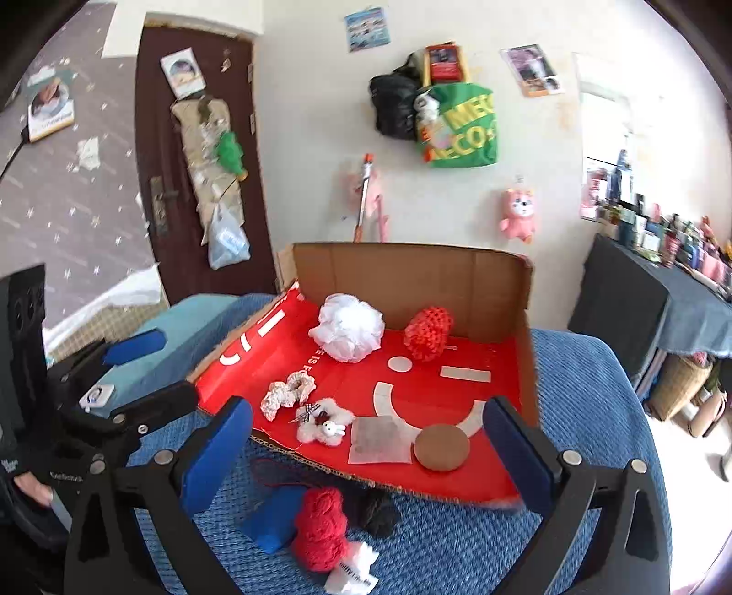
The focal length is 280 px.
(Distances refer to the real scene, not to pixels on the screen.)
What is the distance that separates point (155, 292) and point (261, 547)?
110.7 cm

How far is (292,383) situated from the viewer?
1.063 ft

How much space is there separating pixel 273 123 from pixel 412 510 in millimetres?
1748

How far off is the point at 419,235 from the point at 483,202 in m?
0.358

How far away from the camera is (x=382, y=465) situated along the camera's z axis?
23.7 centimetres

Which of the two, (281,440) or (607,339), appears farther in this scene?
(607,339)

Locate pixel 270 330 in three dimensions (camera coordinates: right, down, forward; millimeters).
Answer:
(-144, 18, 400)

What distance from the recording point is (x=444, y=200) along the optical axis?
119.8 centimetres

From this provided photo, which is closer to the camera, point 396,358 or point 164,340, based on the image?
point 164,340

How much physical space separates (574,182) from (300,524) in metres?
1.461

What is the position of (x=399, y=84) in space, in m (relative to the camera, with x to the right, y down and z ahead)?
(0.126, -0.908, 0.806)

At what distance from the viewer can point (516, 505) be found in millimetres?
150

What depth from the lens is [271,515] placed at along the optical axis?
0.188m

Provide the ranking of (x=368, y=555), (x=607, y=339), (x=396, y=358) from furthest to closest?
(x=607, y=339)
(x=396, y=358)
(x=368, y=555)

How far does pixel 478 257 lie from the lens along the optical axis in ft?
1.091

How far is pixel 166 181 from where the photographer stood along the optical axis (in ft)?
2.899

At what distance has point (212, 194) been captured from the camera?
3.608ft
